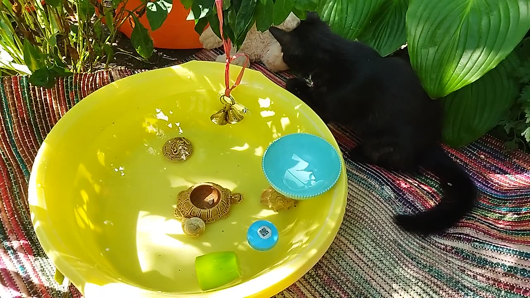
- Estimate the distance between the camera and the brass turtle figurine at pixel [206, 202].
a) 909 millimeters
b) 468 millimeters
- a
- Estimate the distance between the camera and the green plastic cup at pixel [217, 269].
a) 240 millimeters
b) 818 millimeters
c) 443 millimeters
- b
- Estimate the distance between the camera and the blue plastic bowl at pixel [301, 166].
a) 886 millimeters
b) 1904 millimeters
- a
